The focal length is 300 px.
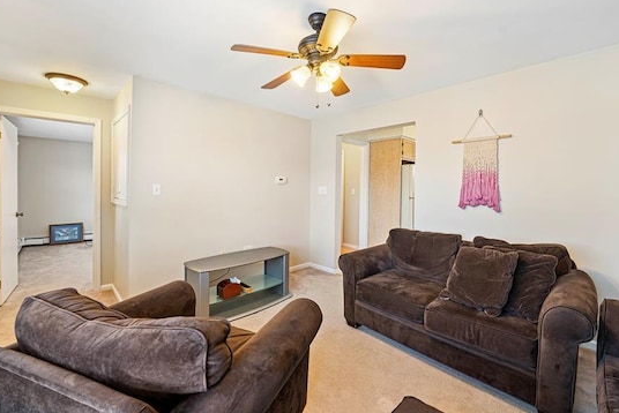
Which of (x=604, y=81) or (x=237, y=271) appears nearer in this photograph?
(x=604, y=81)

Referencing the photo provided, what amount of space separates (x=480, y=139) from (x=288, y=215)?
2.68m

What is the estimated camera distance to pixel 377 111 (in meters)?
3.77

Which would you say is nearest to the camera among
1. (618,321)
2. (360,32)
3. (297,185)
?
(618,321)

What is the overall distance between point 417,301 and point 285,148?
2881mm

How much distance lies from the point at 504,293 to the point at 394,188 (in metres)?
3.48

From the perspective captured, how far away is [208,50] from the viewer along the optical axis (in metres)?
2.39

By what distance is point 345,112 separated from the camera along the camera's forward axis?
13.7 feet

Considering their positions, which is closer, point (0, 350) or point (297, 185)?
point (0, 350)

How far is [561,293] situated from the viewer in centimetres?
170

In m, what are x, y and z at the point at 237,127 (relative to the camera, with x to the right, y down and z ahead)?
(-0.91, -1.01, 3.81)

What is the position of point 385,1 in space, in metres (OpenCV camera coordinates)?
(0.45, -1.21, 1.72)

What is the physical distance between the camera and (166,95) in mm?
3188

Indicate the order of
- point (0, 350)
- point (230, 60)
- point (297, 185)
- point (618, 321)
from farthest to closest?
point (297, 185) → point (230, 60) → point (618, 321) → point (0, 350)

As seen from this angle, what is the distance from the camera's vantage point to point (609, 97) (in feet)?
7.23

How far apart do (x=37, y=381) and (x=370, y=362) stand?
196 centimetres

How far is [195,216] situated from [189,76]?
152 cm

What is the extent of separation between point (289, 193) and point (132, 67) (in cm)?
242

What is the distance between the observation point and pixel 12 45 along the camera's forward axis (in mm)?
2372

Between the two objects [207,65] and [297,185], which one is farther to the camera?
[297,185]

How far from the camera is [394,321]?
2.42 meters

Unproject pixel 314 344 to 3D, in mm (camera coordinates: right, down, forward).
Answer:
(48, 1126, 2486)

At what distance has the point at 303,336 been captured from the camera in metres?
1.34
